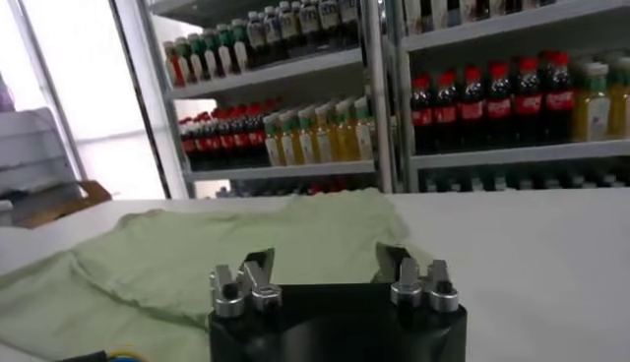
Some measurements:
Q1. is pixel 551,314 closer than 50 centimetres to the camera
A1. Yes

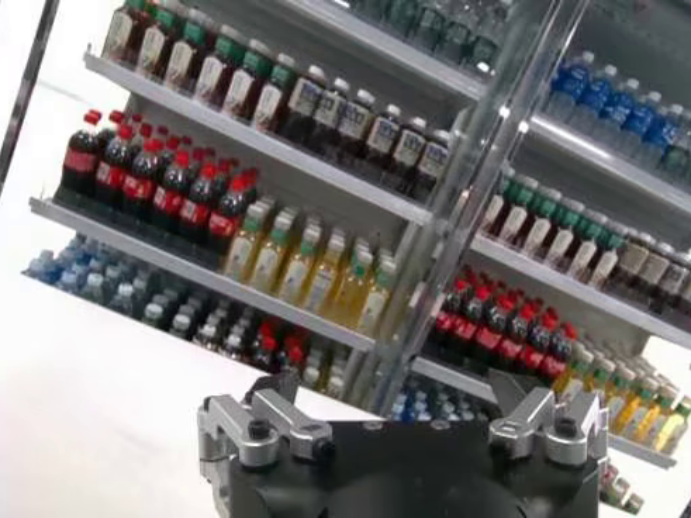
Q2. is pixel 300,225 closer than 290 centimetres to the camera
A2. Yes

